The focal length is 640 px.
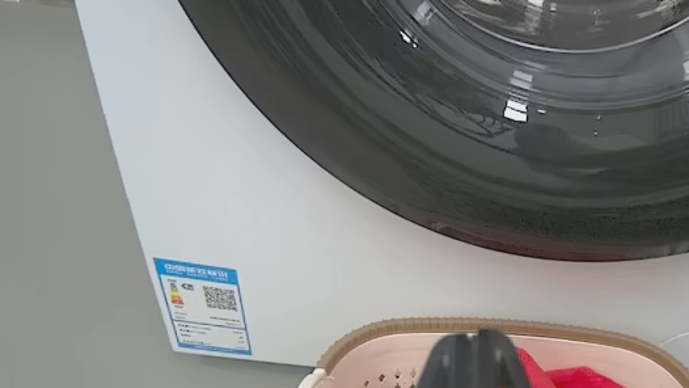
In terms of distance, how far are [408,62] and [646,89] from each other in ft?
0.490

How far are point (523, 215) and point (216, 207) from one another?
0.214 m

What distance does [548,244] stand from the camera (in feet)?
1.326

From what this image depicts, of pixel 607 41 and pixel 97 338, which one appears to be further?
pixel 97 338

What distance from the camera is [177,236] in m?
0.501

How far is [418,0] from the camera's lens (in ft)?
1.263

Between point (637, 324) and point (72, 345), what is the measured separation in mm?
473

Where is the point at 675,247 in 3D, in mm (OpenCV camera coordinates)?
(209, 34, 380)

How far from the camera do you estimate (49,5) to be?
1074mm

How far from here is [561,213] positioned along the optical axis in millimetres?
388

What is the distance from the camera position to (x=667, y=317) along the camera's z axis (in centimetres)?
46.5

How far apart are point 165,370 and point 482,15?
0.399 meters

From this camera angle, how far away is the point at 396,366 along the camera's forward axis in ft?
1.549

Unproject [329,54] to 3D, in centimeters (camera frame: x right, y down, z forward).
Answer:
(-0.7, -7.7, 37.5)

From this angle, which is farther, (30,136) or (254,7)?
(30,136)

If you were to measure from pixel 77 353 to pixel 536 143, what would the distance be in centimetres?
43.0

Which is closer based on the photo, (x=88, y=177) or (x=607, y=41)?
(x=607, y=41)

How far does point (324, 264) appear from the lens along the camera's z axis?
49.2 centimetres

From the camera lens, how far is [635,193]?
36.9 centimetres

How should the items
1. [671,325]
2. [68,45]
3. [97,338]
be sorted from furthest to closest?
[68,45] → [97,338] → [671,325]

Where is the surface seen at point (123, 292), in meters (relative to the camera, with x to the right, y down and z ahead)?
(-0.199, 0.093, 0.645)

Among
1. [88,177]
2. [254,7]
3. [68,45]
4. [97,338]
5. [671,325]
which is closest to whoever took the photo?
[254,7]

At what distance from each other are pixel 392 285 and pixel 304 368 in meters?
0.143
